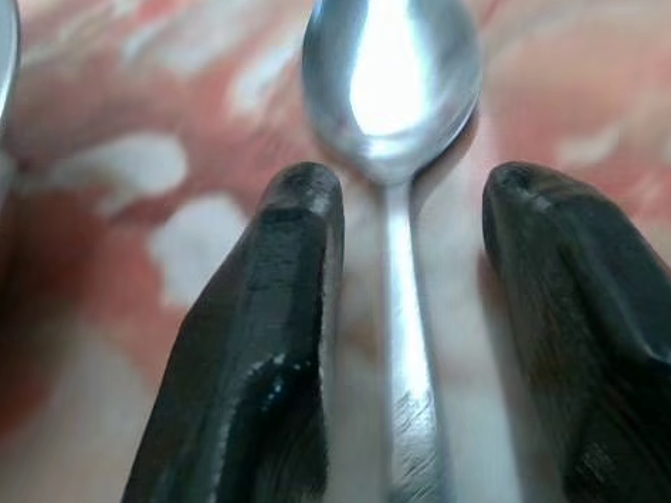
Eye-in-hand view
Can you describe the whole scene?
Two black gripper fingers reach in from the bottom of the view, with a silver spoon lying between them, its bowl pointing away. The surface underneath has a blurry pattern of red, pink and off-white patches. Part of another shiny metal object shows at the left edge.
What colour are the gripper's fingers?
Black
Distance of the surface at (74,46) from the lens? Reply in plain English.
17.2 cm.
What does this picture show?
A shiny metal spoon lies on a patterned surface between two black gripper fingers.
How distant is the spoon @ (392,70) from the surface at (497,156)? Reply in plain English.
The distance is about 2.9 cm.
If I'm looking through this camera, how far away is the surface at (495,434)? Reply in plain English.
8.6 cm, roughly.
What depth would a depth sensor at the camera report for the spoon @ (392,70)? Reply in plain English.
Roughly 11.8 cm from the viewpoint.
